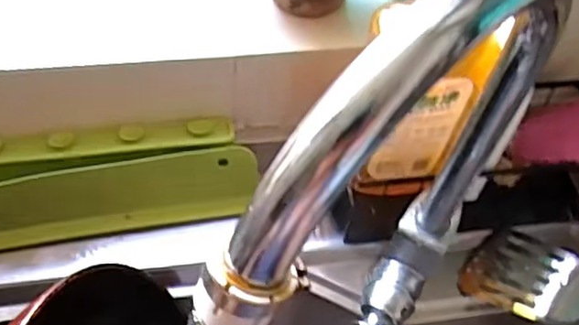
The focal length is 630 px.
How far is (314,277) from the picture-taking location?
1.957ft

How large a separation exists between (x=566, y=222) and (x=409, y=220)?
21.2 cm

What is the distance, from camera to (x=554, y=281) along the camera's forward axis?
542mm

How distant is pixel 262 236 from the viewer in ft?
0.692

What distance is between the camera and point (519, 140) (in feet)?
1.834

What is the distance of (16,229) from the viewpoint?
571mm

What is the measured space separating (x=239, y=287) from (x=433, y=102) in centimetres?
28.5

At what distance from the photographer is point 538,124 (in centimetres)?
56.4

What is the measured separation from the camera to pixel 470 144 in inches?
15.44

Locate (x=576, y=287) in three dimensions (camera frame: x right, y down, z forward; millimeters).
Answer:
(240, 105, 531)

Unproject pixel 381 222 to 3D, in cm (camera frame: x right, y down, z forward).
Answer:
(7.9, 5.2, 54.2)

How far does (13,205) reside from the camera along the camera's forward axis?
54.0cm

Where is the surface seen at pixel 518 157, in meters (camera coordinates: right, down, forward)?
(0.198, -0.004, 0.550)

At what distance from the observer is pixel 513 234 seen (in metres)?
0.596
